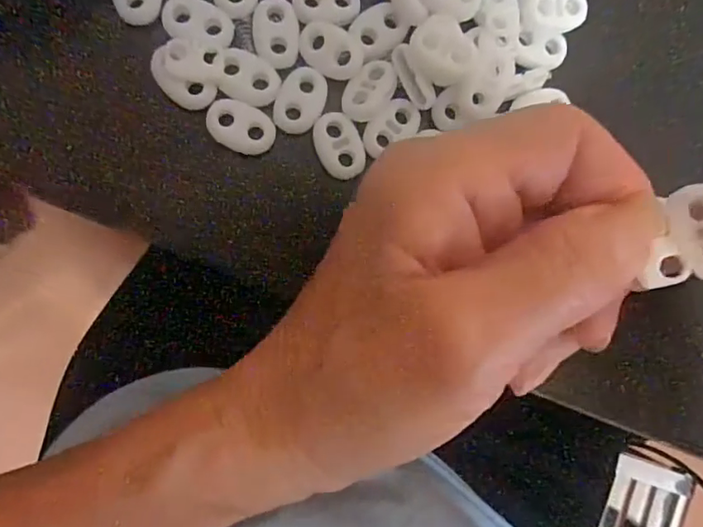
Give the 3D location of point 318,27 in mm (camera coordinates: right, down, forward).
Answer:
(-11, -78, 179)

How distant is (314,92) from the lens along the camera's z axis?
17.9cm

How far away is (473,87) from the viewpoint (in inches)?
6.97

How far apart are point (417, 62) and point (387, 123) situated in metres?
0.022

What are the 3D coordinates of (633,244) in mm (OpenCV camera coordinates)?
(64, -4, 123)

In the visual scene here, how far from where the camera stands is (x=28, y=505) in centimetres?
17.5

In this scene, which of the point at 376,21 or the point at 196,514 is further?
the point at 196,514

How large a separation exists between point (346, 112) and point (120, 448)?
144 millimetres

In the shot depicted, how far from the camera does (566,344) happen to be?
14.6 centimetres

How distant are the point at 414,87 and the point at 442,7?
0.095 ft

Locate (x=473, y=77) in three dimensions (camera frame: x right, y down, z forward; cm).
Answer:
(4.0, -6.0, 17.5)

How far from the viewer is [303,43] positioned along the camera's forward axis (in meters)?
0.180

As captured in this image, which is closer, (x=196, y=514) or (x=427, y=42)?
(x=427, y=42)

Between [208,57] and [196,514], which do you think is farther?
[196,514]

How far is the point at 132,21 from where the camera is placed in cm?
17.1

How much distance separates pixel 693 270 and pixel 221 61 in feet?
0.481

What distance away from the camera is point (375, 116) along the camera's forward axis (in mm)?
181

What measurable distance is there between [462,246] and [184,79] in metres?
0.106

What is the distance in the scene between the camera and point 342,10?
18.1cm

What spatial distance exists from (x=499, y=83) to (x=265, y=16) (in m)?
0.080

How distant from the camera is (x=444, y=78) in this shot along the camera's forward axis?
0.576ft
